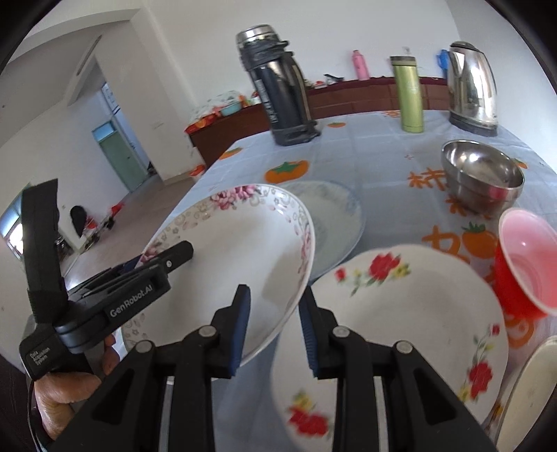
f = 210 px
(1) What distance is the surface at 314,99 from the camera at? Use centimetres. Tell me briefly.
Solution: 176.6 cm, roughly.
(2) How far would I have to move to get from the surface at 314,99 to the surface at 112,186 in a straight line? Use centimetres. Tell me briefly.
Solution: My estimate is 499.4 cm.
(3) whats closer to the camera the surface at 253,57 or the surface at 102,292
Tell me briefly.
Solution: The surface at 102,292 is closest.
